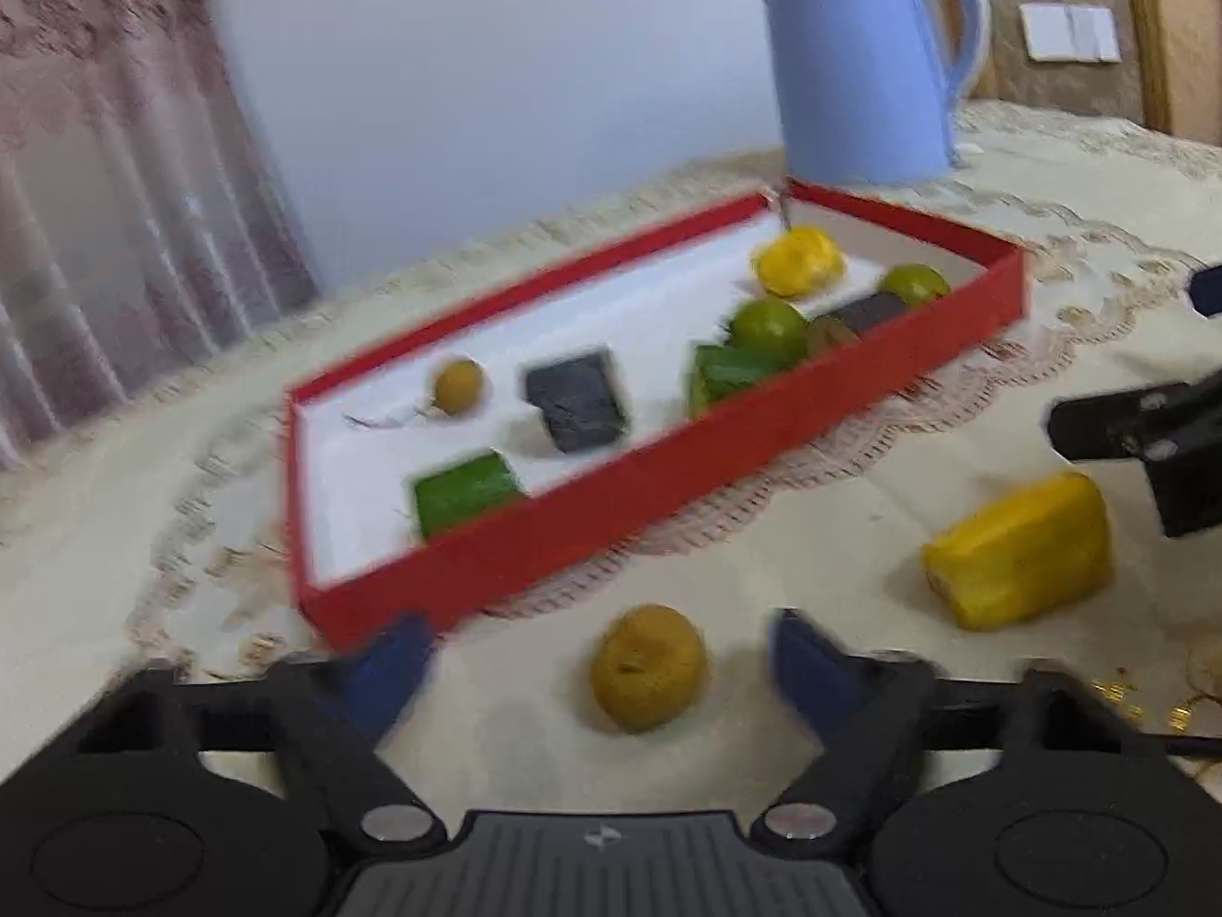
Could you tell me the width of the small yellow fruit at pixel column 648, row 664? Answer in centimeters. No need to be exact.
About 3 centimeters.
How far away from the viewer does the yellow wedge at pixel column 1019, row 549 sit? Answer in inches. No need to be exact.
6 inches or so.
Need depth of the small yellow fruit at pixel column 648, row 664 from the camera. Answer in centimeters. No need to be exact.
It's roughly 15 centimeters from the lens.
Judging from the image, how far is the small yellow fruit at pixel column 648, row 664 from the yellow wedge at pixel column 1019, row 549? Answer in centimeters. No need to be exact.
Straight line: 9 centimeters.
